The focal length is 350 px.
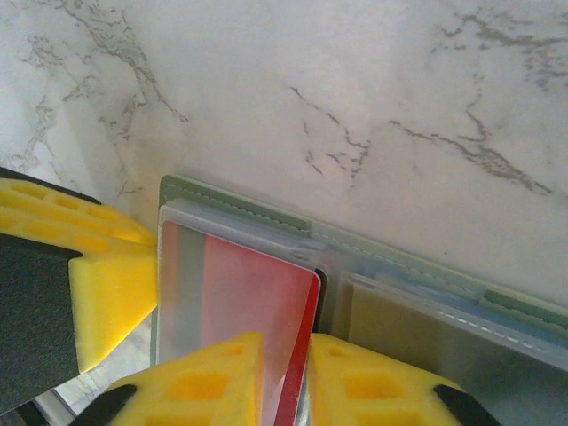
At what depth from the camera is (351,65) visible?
3.22 inches

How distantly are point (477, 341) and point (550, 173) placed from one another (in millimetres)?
35

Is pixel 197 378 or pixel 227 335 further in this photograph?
pixel 227 335

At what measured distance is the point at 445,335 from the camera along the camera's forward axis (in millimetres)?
71

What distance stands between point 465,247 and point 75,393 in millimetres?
247

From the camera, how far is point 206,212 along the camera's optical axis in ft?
0.339

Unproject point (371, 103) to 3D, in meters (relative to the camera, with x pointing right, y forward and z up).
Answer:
(0.020, 0.081, 0.026)

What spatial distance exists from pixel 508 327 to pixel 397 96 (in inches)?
2.09

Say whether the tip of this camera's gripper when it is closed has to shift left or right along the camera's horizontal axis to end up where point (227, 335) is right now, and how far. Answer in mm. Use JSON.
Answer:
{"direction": "left", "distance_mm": 17}

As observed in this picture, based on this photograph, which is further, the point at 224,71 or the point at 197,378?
the point at 224,71

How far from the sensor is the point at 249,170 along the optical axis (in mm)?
105

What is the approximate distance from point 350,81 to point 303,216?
0.121ft

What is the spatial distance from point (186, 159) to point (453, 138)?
0.270 ft

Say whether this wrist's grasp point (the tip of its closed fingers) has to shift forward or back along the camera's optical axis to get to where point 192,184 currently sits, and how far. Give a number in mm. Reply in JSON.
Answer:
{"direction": "forward", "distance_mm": 25}

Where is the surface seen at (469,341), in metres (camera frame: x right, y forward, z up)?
(0.037, 0.068, -0.025)

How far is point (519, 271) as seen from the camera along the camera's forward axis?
0.071 meters

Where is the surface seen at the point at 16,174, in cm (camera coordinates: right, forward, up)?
(-10.1, 13.1, 1.6)

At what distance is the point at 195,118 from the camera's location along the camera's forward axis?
113 millimetres

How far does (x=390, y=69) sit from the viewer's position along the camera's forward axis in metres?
0.077

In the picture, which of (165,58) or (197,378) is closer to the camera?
(197,378)

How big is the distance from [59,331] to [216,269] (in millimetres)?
44

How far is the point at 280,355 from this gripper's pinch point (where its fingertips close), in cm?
0.2

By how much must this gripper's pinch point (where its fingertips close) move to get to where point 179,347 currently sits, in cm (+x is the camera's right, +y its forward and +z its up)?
(-3.6, 2.3, -0.8)

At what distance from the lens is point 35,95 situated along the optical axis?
167mm

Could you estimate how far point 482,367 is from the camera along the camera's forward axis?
6.8 cm
